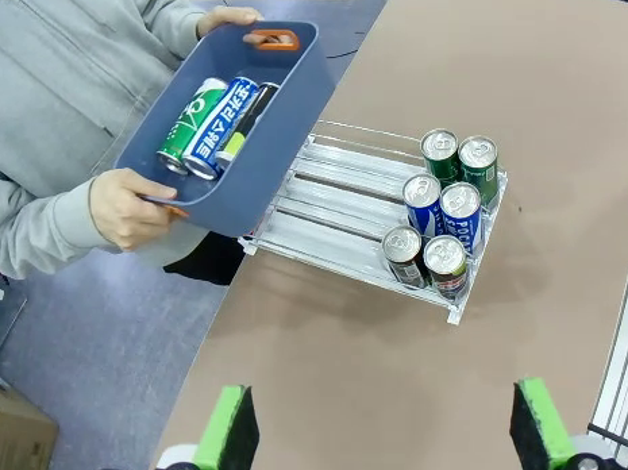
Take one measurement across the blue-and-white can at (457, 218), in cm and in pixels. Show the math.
True size ≈ 4.7 cm
Edge pixels: (444, 220), (481, 217)
Apparent size = √((481 - 444)² + (220 - 217)²) = 37 px
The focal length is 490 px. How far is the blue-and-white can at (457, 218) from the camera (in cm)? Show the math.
Distance from the camera = focal length × true size / apparent size = 490 × 4.7 / 37 = 62.2 cm
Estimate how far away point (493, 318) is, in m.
0.676
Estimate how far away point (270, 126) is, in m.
0.602
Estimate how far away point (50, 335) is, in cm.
190.7
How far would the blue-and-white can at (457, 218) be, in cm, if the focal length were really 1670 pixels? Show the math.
Distance from the camera = focal length × true size / apparent size = 1670 × 4.7 / 37 = 212.1 cm
